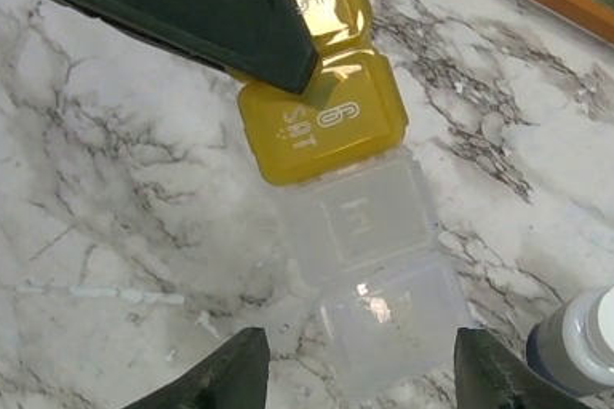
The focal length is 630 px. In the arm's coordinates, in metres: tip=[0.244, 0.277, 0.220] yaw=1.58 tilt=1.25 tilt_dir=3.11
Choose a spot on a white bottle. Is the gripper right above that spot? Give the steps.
White bottle: pixel (602, 342)
Spot straight below the gripper: (356, 351)
Offset right in the image ≈ 0.119 m
Offset up in the image ≈ 0.030 m
Image right, in the arm's axes = (cos(yaw), sin(yaw)) = (cos(1.58), sin(1.58)) = (-0.009, 1.000)
Image up, in the arm's axes = (-sin(yaw), cos(yaw)) = (-1.000, -0.009)
Move = offset right · image right + offset up · image up = 0.119 · (-0.009, 1.000) + 0.030 · (-1.000, -0.009) = (-0.031, 0.119) m
Target = tip + move = (0.244, 0.277) + (-0.031, 0.119) = (0.213, 0.396) m
Length of the move = √((-0.031)² + 0.119²) = 0.123 m
Lined up (within 0.02 m)? 0.123 ≥ 0.02, so no
